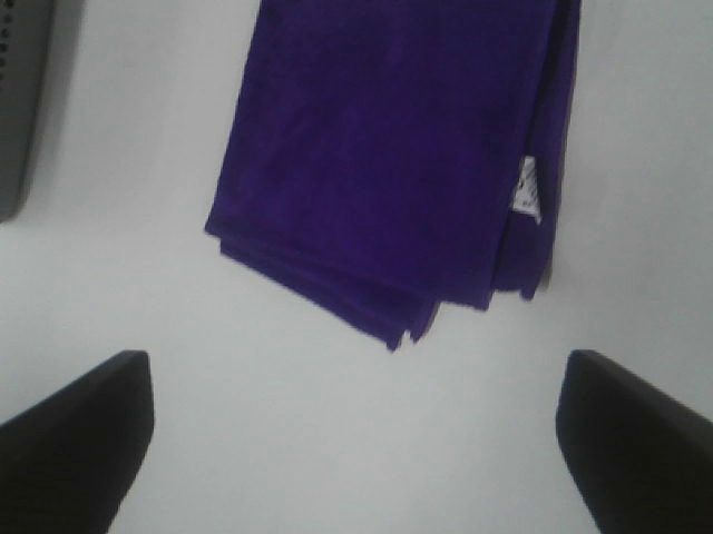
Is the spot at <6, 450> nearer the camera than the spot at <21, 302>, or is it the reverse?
the spot at <6, 450>
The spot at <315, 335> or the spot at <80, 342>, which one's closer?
the spot at <315, 335>
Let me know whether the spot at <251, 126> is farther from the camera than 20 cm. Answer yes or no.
yes
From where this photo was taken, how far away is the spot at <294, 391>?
35.0 cm
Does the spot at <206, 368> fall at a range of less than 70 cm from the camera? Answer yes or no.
yes
